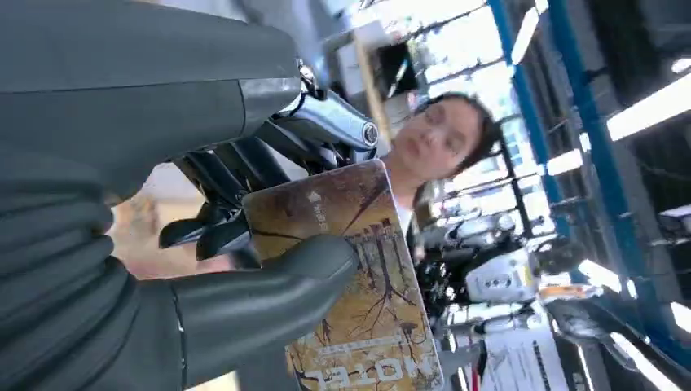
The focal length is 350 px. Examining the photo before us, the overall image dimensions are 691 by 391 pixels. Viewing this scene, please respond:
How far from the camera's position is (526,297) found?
150.7cm
